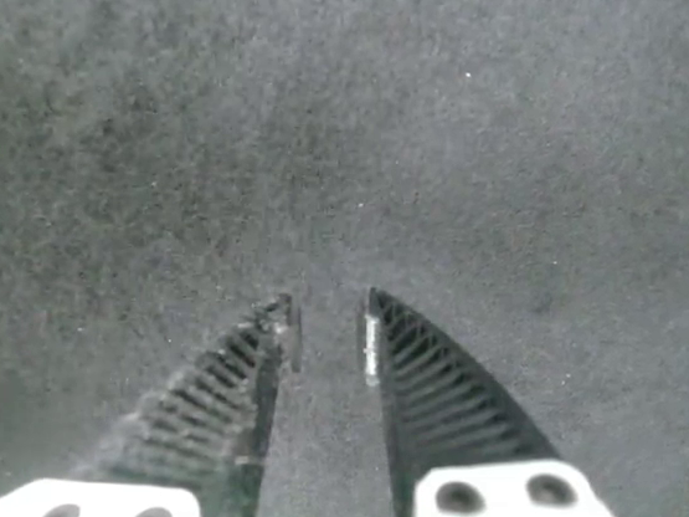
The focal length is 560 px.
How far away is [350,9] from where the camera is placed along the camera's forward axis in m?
0.131

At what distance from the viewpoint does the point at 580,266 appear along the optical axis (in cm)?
15.8

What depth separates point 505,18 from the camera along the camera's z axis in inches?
5.17

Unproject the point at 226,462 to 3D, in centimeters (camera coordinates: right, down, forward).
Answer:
(-1.8, 3.0, 8.6)

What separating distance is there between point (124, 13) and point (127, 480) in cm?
10.4

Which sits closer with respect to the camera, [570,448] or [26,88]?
[26,88]

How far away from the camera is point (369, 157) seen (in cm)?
14.5

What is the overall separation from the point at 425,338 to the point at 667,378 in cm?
10.4

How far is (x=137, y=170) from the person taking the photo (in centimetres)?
14.7

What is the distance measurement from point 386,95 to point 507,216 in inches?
1.83

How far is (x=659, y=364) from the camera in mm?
172

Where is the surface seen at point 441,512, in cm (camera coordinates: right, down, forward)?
(1.2, 3.3, 7.5)

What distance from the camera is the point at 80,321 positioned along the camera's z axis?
0.546 feet

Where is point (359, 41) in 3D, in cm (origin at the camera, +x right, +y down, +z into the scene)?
(0.4, -5.2, 13.4)

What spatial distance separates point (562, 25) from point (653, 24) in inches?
0.84

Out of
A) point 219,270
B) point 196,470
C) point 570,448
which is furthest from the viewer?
point 570,448

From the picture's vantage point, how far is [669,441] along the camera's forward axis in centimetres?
18.4

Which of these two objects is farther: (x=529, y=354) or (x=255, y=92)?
(x=529, y=354)

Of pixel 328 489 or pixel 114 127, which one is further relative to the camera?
pixel 328 489

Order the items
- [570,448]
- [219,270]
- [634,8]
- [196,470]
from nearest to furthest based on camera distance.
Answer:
[196,470]
[634,8]
[219,270]
[570,448]

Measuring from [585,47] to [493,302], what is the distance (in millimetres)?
71

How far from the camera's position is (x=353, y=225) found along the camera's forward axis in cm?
15.3

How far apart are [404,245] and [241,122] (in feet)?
0.179
